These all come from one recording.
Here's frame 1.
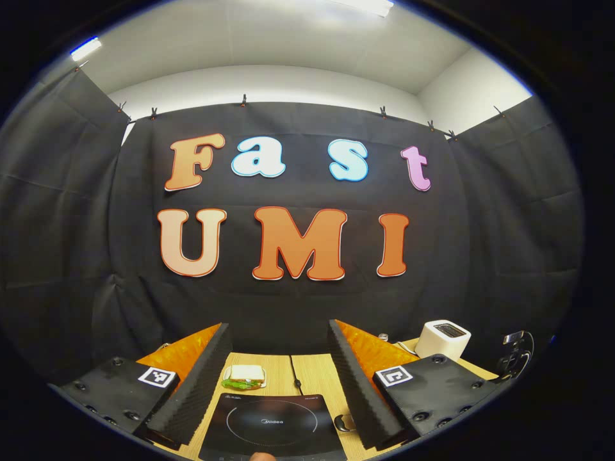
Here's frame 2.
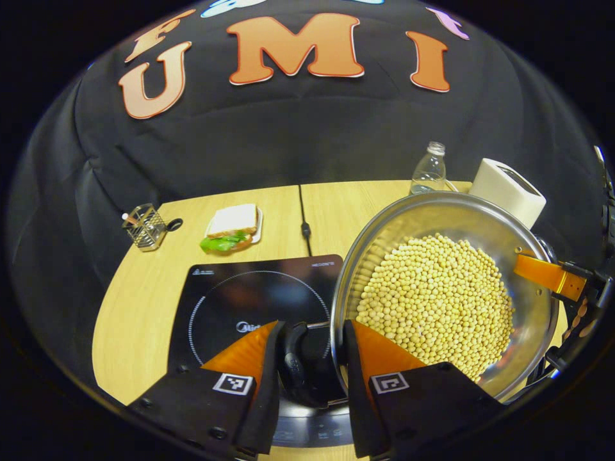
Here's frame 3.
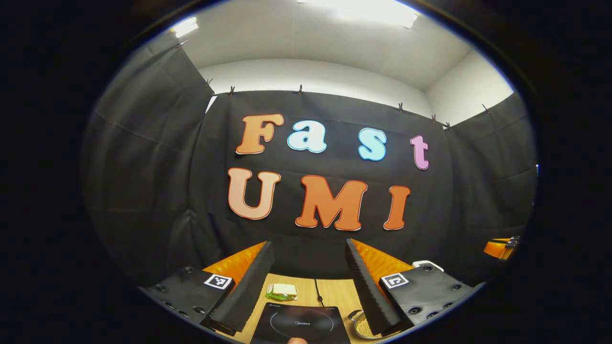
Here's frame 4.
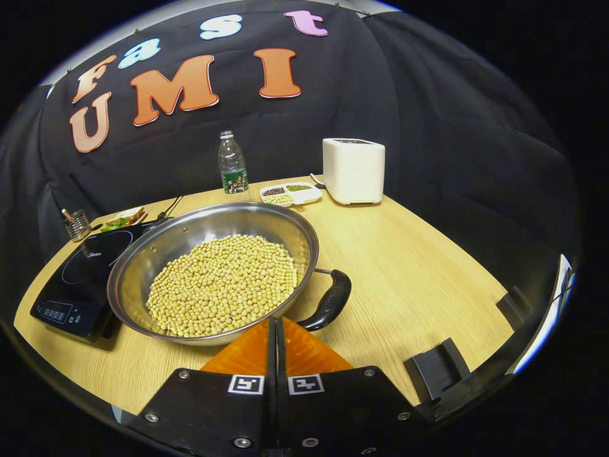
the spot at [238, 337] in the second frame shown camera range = 23.0 cm.
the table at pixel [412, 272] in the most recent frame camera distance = 24.8 cm.
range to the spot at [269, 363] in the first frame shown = 61.6 cm.
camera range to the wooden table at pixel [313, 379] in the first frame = 52.5 cm.
